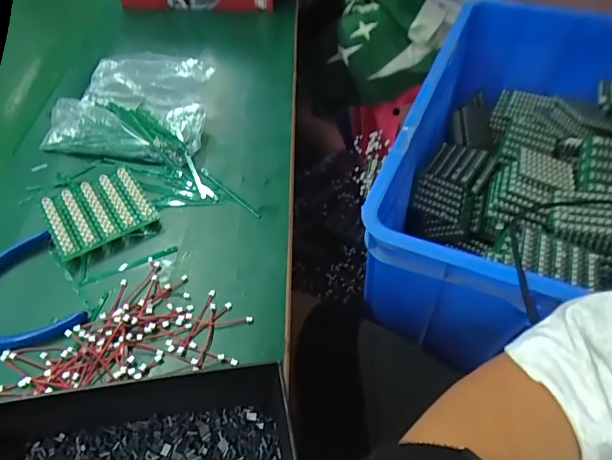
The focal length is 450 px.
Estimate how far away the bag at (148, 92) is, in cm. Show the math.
Endpoints: (56, 102), (205, 118)
Real span ≈ 16.6 cm
Span in pixels = √((205 - 56)² + (118 - 102)²) = 150 px
Distance = focal length × real span / span in pixels = 450 × 16.6 / 150 = 49.8 cm
